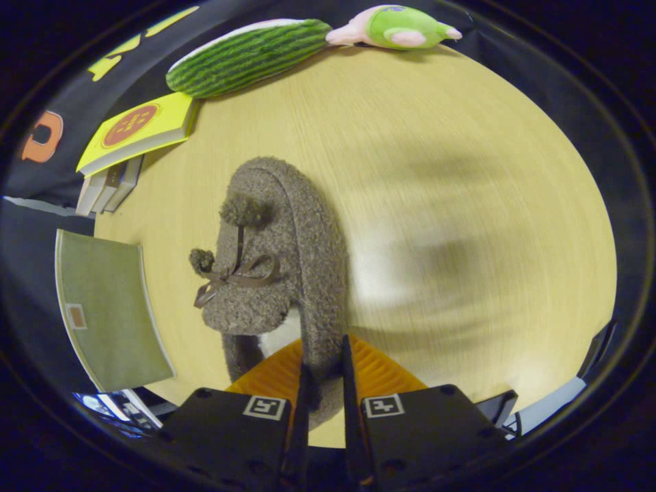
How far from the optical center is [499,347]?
125 millimetres

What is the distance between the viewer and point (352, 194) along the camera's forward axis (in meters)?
0.190

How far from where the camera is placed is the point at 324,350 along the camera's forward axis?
0.115m

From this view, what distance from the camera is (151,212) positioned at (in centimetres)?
29.8

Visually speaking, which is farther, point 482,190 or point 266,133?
point 266,133

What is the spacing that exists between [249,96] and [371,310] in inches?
15.81

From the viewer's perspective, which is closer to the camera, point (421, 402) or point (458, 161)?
point (421, 402)

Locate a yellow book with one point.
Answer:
(143, 129)

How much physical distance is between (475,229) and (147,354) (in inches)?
17.88

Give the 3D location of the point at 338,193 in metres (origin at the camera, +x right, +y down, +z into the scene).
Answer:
(0.009, -0.053, 0.194)

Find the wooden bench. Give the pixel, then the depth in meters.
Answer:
(461, 171), 0.164 meters

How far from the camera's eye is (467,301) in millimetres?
145

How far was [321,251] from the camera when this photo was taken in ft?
0.445

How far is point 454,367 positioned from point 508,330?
0.057 m

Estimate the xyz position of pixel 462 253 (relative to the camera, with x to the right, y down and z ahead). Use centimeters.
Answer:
(10.5, 0.6, 15.3)

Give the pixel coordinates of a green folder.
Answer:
(108, 317)

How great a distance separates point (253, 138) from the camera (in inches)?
9.66

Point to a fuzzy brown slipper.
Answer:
(277, 266)

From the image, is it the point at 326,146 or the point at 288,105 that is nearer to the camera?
the point at 326,146

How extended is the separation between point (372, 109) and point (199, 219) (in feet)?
0.829

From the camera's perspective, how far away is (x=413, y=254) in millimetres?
166
